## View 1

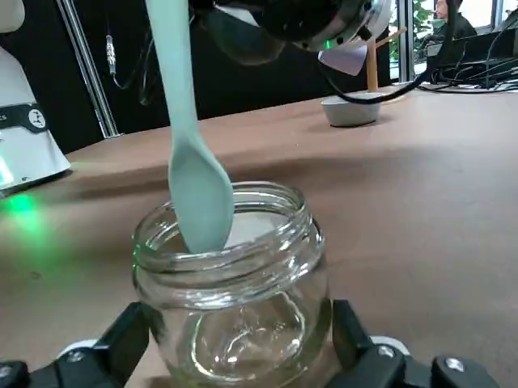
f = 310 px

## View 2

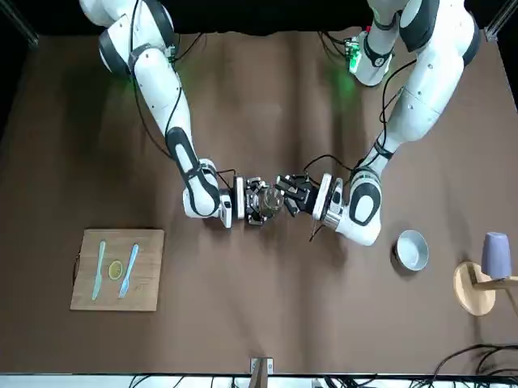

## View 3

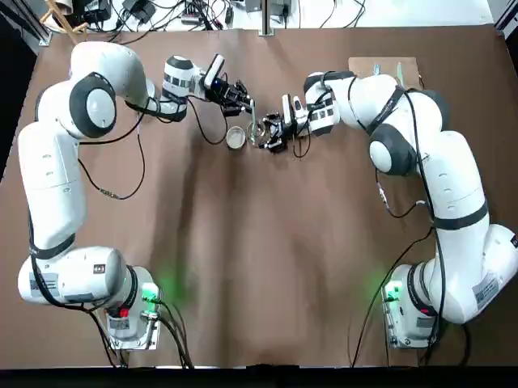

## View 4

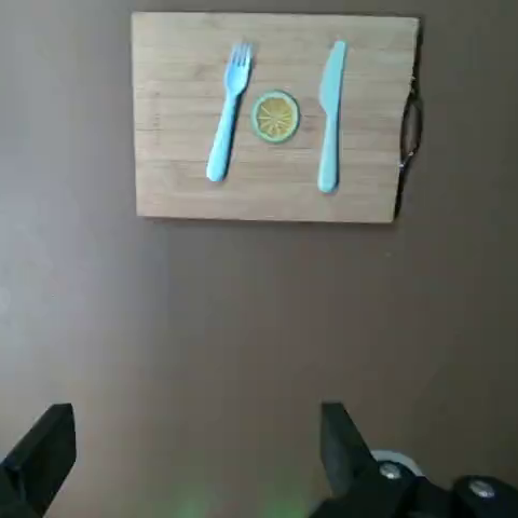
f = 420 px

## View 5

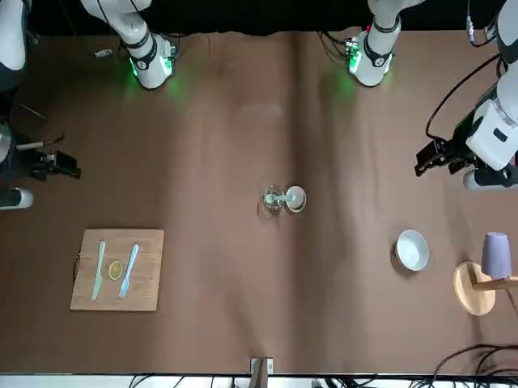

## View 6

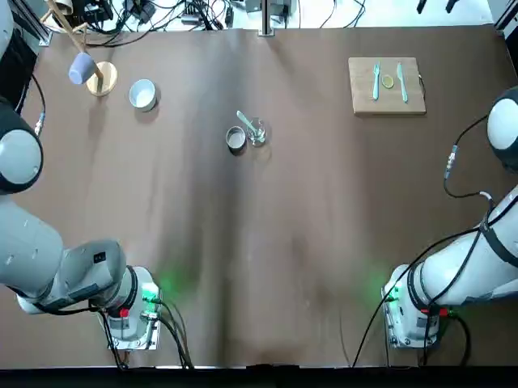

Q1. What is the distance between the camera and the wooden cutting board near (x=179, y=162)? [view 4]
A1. I'd say 523 mm.

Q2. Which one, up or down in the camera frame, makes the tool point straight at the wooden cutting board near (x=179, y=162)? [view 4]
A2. Up in the wrist-cam view.

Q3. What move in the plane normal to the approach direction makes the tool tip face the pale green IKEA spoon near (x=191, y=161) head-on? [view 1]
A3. Go 19 mm to the left and 71 mm up.

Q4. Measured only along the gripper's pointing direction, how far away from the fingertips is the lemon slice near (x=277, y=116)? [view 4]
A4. About 373 mm, forward only.

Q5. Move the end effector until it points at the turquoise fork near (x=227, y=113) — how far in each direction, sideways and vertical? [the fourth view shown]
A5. 11 mm to the right and 191 mm up should do it.

